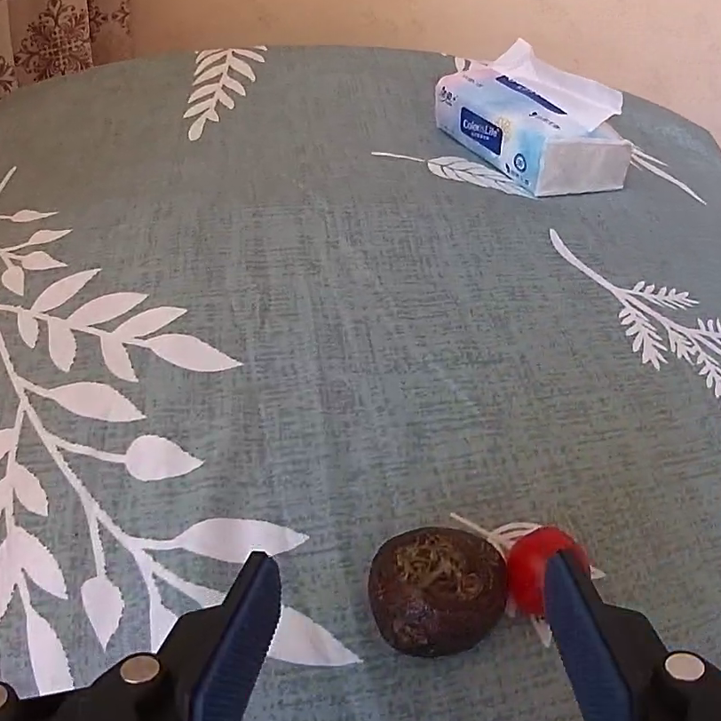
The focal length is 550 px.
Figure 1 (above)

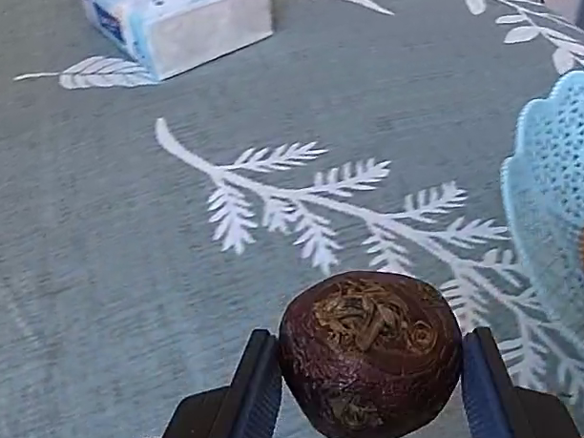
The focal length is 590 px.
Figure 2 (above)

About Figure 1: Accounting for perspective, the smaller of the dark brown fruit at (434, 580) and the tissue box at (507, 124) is the dark brown fruit.
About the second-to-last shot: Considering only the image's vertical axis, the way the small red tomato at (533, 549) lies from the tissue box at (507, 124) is down.
